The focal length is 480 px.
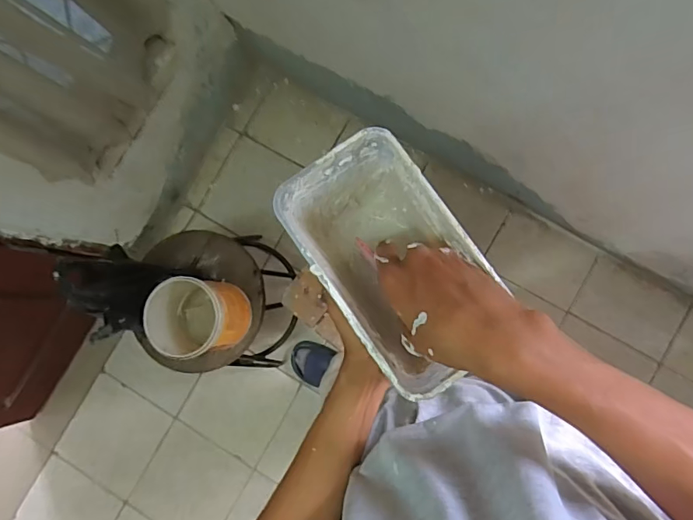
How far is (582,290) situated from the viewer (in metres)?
1.452

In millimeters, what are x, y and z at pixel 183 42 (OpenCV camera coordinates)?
(-450, -607, 1385)

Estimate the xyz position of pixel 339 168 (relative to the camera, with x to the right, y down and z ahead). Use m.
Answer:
(-0.005, -0.076, 0.401)

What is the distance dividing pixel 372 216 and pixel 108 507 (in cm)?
158.5

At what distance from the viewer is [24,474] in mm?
1702

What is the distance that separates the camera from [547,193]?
1.273 metres

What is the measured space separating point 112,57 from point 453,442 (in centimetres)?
122.5

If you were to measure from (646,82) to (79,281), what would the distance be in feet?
3.300

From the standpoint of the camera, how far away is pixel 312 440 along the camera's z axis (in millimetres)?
435

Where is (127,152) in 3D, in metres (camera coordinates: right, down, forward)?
(-0.610, -0.303, 1.409)

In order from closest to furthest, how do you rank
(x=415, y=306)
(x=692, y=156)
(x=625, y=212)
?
(x=415, y=306), (x=692, y=156), (x=625, y=212)

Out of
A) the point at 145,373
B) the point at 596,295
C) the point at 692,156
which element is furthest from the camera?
the point at 145,373

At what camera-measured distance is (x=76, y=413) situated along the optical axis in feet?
5.401

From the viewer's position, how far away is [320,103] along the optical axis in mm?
1637

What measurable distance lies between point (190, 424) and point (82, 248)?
2.065ft

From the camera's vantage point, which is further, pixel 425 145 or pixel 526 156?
pixel 425 145

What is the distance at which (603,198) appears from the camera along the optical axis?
1087 mm

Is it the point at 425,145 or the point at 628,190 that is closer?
the point at 628,190

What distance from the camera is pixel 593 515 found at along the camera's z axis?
29.1cm

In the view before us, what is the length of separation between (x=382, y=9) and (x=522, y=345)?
2.714ft

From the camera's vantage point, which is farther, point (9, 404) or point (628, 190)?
point (9, 404)

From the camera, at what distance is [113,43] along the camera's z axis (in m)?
1.208

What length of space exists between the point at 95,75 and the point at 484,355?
1.229 metres
